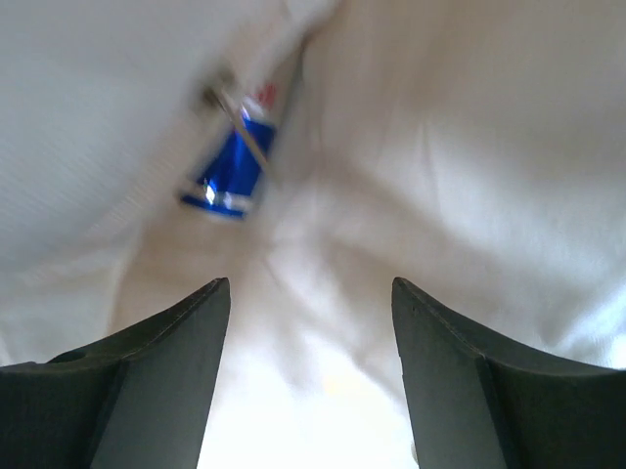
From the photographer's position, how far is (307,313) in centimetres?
23.6

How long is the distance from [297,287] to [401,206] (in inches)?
3.20

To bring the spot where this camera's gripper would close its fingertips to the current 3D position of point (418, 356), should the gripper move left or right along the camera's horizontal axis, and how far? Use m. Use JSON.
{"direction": "right", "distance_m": 0.032}

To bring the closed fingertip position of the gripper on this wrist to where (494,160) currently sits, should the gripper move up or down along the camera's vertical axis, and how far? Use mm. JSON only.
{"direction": "up", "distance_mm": 60}

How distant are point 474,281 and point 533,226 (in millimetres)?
38

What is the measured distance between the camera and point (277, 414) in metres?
0.23

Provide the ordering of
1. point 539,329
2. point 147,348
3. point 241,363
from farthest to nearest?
point 241,363, point 539,329, point 147,348

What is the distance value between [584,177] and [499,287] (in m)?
0.06

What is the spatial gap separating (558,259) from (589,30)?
0.383 feet

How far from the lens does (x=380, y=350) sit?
0.21 meters

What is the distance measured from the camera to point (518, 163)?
0.19 m

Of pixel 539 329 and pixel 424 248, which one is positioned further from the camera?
pixel 424 248

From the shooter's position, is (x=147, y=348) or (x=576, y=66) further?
(x=576, y=66)

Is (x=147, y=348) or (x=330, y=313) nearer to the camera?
(x=147, y=348)

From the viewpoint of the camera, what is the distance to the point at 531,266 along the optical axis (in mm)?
181

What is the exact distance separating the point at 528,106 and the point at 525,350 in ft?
0.53

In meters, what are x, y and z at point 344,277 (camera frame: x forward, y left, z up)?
(0.229, -0.019, -0.023)

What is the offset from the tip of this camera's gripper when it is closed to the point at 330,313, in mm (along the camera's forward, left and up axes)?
(79, -11, -25)

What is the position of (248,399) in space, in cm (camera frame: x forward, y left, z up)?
(24.4, 4.1, -10.2)

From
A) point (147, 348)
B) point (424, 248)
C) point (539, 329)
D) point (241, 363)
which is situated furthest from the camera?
point (241, 363)

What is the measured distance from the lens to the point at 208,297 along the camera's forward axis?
0.12 meters

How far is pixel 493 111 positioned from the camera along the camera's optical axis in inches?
8.07

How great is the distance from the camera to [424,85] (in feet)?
0.75

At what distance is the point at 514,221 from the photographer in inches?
7.42

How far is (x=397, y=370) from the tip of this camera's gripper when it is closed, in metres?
0.09

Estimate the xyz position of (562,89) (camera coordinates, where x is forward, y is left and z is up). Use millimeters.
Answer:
(190, -125, 75)

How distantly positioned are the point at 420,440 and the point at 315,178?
6.97 inches
